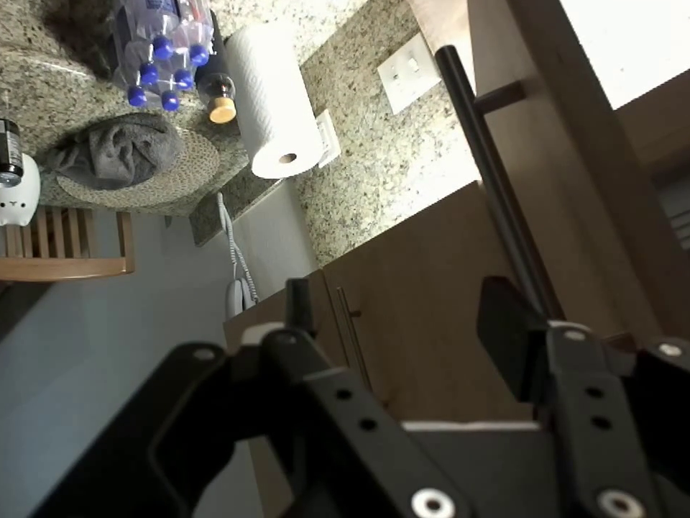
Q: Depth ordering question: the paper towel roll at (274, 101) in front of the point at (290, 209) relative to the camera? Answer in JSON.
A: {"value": true}
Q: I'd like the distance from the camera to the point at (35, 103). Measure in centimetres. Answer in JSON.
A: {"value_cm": 92.9}
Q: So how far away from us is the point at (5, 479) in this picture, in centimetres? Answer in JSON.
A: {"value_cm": 271.6}
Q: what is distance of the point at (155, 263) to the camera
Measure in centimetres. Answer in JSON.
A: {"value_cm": 172.5}
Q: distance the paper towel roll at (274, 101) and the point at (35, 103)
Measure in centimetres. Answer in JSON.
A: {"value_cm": 43.9}
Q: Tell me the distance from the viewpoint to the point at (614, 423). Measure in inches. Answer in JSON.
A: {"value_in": 3.6}
